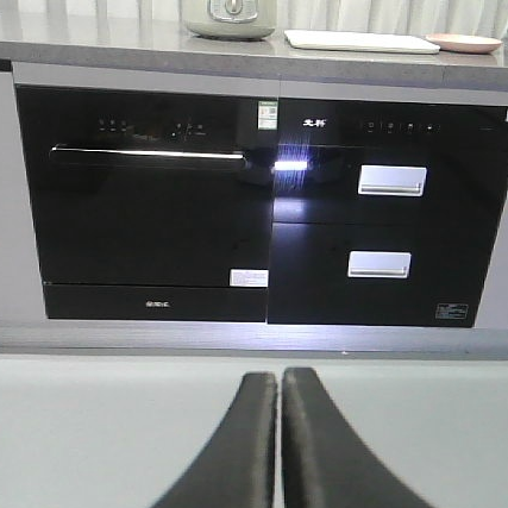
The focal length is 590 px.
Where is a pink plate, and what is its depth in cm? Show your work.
Position in the image: (452, 42)
Edge pixels: (426, 40), (498, 47)
Size in the image = √((498 - 426)² + (47 - 40)²) = 72 px
Real size ≈ 18.7 cm
Depth = focal length · real size / size in the image = 590 · 18.7 / 72 = 153.2 cm
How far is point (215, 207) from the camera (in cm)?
146.3
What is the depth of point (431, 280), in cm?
160.4
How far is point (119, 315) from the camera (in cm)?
159.4
